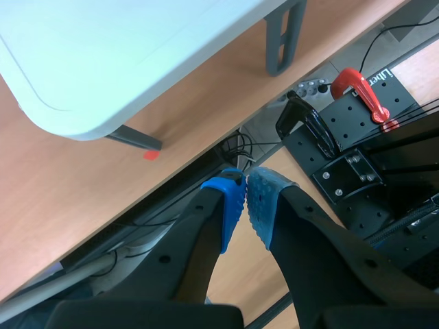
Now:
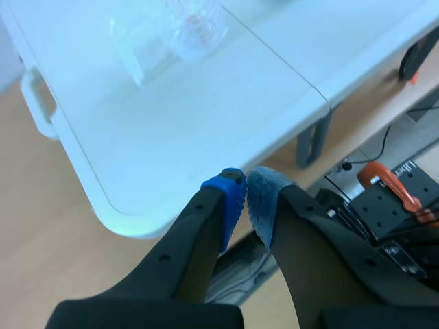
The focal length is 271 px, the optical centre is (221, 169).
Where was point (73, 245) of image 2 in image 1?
[22, 158]
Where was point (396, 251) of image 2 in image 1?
[357, 160]
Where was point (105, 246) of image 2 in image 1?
[58, 159]
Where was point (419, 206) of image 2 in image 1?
[387, 117]
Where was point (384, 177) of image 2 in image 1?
[357, 86]
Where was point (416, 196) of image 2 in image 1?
[386, 106]
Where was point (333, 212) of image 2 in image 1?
[301, 123]
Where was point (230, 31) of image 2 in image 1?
out of view
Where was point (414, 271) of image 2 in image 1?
[371, 178]
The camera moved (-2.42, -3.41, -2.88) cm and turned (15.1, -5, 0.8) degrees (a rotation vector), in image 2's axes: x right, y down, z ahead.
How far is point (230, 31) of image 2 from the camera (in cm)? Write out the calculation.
In image 1: out of view, so can't triangulate
Depth ≈ 34.2 cm
